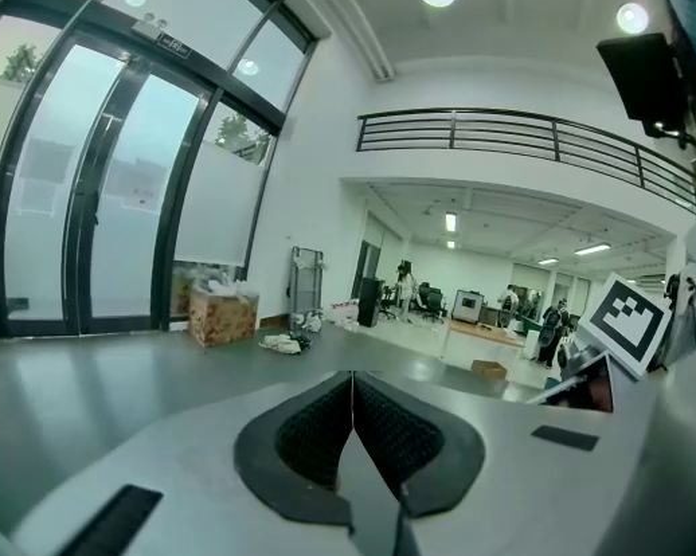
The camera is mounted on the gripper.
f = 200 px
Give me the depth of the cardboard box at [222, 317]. Depth: 1682 mm.
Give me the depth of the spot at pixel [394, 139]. Depth: 2687 mm.
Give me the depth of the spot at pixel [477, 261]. Depth: 5266 mm.
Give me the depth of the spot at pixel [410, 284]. Depth: 5130 mm.
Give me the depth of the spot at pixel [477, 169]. Depth: 1957 mm.
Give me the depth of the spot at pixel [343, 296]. Depth: 3693 mm.
